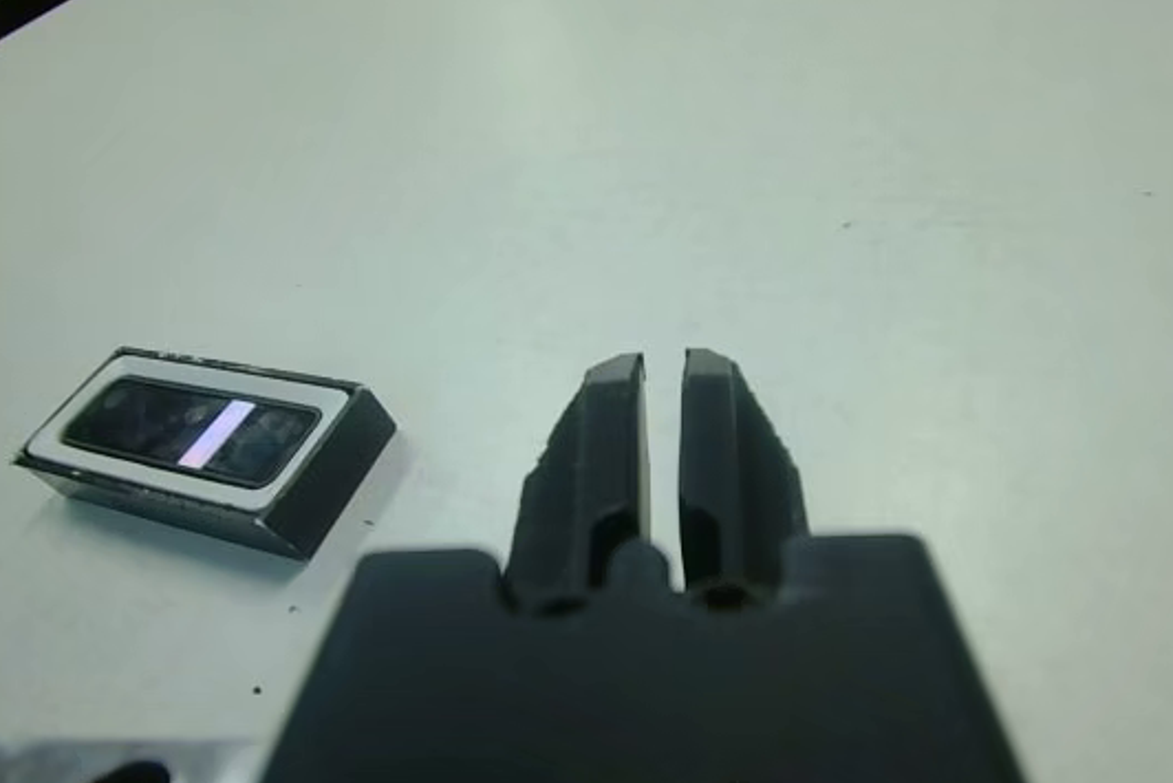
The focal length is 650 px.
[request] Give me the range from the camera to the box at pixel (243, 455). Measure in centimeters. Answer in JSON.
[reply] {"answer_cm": 18.4}
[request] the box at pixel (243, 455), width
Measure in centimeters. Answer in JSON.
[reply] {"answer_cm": 5.3}
